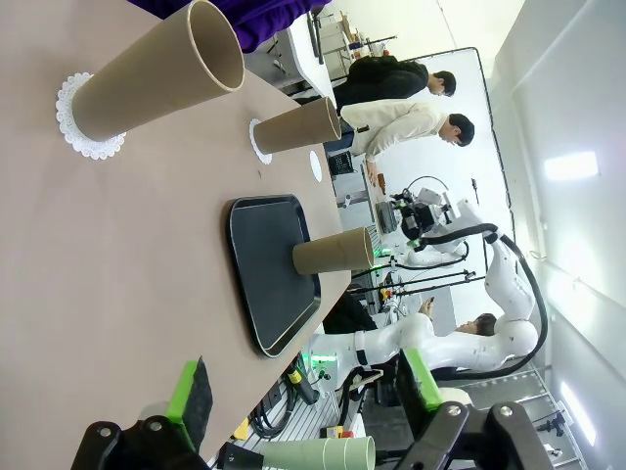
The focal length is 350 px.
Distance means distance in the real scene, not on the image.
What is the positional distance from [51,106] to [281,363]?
0.519 m

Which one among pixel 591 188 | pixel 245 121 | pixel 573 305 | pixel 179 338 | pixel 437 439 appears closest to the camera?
pixel 437 439

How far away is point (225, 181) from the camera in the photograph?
54.1cm

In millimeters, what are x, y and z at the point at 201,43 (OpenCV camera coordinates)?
(-99, -178, 280)

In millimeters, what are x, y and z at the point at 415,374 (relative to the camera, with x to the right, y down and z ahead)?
(35, 45, 109)

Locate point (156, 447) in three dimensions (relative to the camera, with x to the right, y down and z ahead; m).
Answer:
(-0.044, 0.060, 0.083)

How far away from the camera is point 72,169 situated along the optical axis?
0.270 m

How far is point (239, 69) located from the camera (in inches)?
11.19

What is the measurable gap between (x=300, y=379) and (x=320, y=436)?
315 mm

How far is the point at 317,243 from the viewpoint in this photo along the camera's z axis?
720 millimetres

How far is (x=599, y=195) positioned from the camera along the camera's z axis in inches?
86.09

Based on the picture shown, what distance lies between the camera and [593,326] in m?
2.489

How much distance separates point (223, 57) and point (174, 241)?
219mm

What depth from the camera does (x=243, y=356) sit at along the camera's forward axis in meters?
0.486

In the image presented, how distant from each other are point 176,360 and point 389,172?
328.5 centimetres

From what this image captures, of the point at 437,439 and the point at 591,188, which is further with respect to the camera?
the point at 591,188

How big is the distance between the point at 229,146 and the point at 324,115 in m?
0.180

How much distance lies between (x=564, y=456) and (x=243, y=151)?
3.670m

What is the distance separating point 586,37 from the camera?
5.647ft

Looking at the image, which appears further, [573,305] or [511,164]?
[511,164]

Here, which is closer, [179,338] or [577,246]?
[179,338]

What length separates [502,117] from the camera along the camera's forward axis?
11.426 ft

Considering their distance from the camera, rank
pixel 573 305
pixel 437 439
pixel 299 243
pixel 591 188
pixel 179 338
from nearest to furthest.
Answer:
pixel 437 439
pixel 179 338
pixel 299 243
pixel 591 188
pixel 573 305
